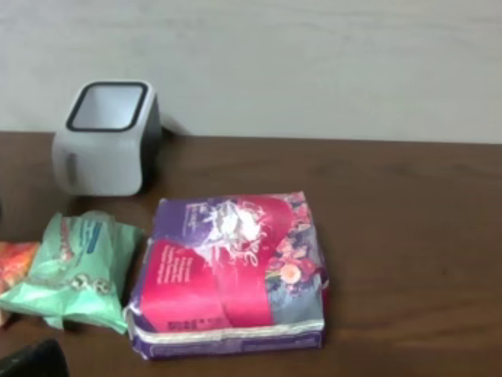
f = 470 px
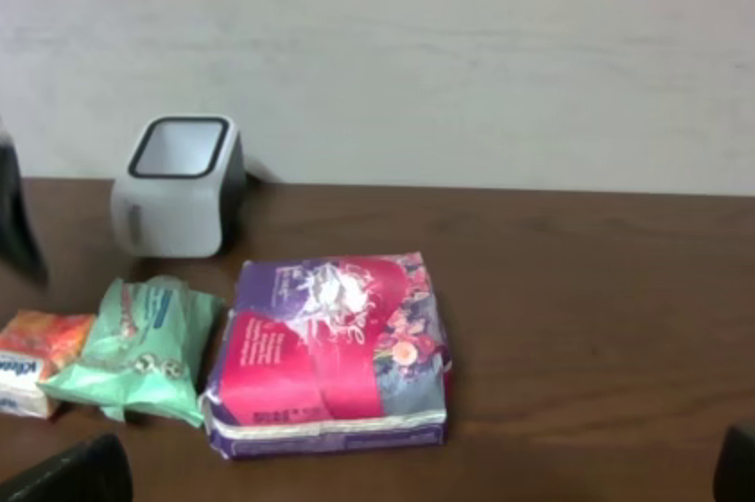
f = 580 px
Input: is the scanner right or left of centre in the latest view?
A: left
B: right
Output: A
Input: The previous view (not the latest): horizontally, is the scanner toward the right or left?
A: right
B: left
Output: B
